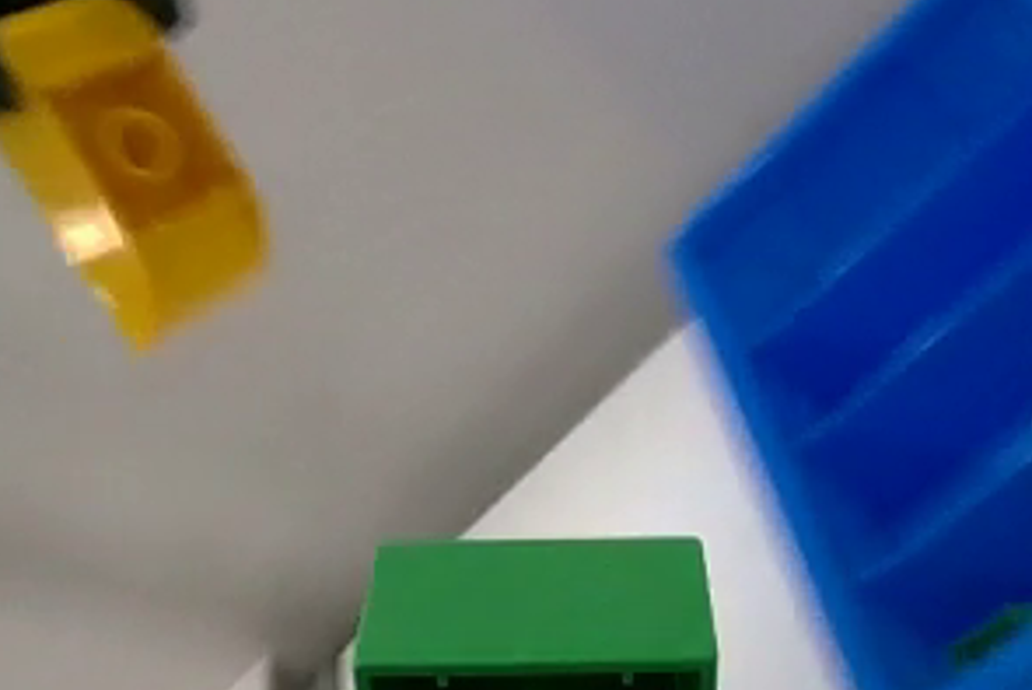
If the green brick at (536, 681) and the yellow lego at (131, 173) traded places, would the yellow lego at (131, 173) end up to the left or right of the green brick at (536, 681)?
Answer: right
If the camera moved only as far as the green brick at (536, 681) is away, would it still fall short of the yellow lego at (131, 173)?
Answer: yes
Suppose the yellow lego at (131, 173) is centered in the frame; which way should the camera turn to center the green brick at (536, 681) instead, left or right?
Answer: right
